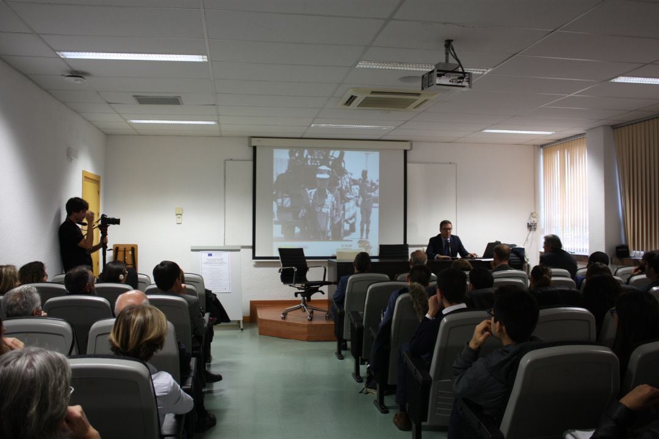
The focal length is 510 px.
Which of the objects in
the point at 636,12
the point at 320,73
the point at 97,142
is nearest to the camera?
the point at 636,12

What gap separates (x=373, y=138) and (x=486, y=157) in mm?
2282

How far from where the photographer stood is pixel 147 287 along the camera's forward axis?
13.9 ft

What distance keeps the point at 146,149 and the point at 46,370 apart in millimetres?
7740

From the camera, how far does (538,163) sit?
952 cm

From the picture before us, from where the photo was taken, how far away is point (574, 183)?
849cm

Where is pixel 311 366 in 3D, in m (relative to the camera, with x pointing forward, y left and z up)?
(5.29, 0.19, -1.54)

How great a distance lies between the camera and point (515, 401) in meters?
1.89

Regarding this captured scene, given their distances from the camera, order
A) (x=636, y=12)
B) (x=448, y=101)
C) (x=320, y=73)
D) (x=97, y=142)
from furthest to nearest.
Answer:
(x=97, y=142), (x=448, y=101), (x=320, y=73), (x=636, y=12)

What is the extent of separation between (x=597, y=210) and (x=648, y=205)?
0.79 metres

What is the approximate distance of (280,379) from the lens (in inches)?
191

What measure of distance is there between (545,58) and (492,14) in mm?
1236

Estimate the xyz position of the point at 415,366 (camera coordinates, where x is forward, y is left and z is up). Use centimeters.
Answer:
(295, -50, -86)

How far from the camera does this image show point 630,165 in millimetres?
7336

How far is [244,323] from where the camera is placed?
801cm

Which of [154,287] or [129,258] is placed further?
[129,258]

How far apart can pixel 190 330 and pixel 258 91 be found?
311 cm

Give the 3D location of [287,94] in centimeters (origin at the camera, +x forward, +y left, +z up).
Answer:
(571, 48, 141)

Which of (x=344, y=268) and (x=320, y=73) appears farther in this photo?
(x=344, y=268)

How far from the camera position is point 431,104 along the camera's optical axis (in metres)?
6.20

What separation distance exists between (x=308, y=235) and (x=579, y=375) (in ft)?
23.1

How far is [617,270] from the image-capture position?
5.56 metres

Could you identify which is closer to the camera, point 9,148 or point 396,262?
point 9,148
